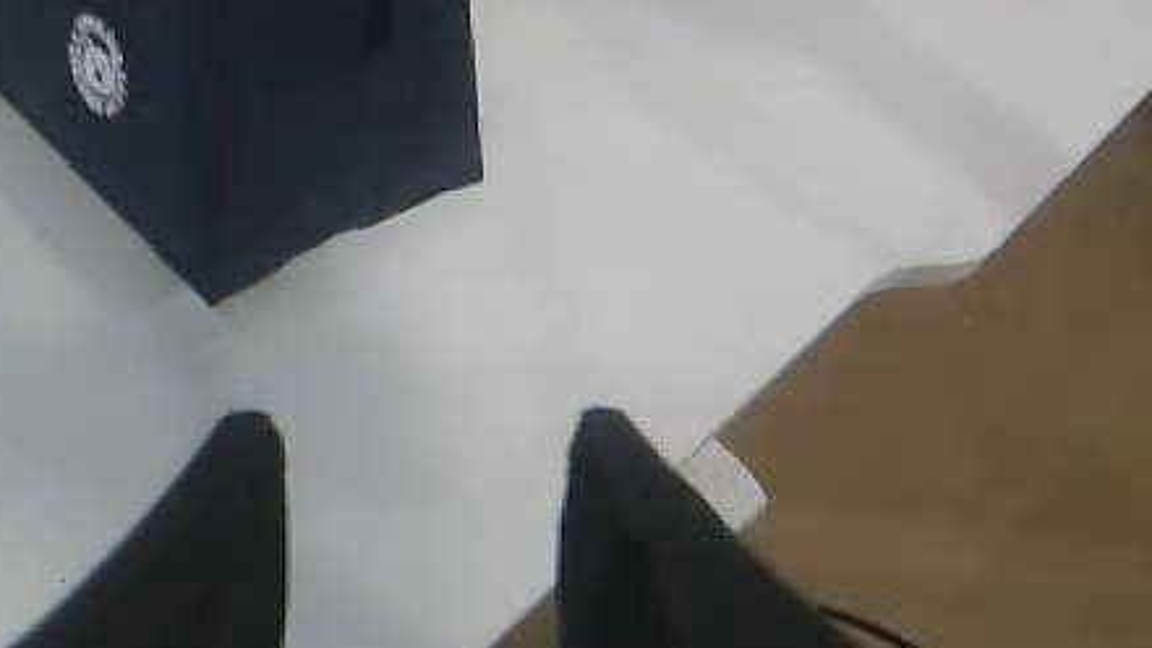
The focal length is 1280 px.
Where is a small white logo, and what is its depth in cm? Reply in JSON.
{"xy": [95, 50], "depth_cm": 43.5}
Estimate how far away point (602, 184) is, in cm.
57.2
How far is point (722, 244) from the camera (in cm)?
56.0
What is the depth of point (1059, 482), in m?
1.42
